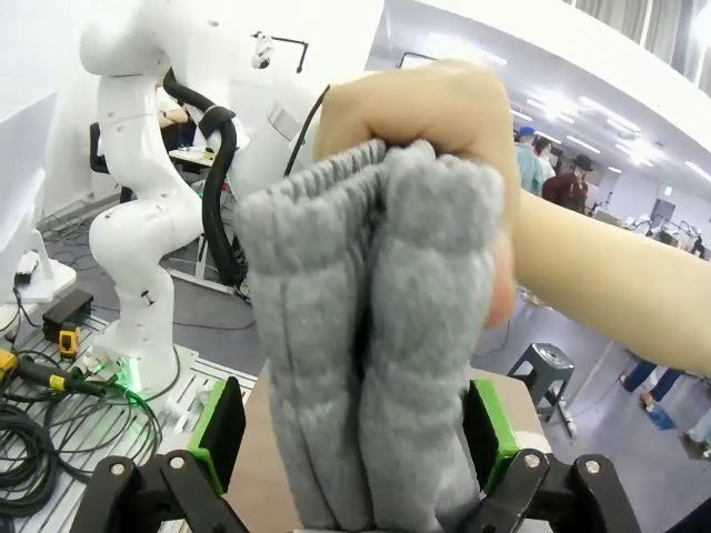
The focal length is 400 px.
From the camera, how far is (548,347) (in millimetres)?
2205

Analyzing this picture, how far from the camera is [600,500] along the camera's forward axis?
71mm

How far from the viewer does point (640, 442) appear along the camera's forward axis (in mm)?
2190

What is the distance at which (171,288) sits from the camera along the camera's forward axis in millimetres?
698

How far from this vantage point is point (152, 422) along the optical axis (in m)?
0.660

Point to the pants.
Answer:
[367,334]

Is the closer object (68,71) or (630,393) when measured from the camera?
(68,71)

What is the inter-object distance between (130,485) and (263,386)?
1.993 feet

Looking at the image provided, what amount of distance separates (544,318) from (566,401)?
1390 millimetres

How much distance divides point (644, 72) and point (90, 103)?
5214mm

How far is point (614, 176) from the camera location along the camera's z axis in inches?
234.46

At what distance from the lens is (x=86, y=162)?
8.950 ft

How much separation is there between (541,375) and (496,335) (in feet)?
3.414

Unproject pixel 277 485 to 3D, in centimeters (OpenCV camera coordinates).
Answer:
(-10.7, 28.3, 49.1)

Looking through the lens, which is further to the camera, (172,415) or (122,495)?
(172,415)

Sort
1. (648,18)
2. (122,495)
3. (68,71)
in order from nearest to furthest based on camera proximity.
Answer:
(122,495) → (68,71) → (648,18)

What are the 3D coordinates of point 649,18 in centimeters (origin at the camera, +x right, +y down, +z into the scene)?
(288.2, -255.2, 254.9)

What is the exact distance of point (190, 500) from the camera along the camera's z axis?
7.8cm
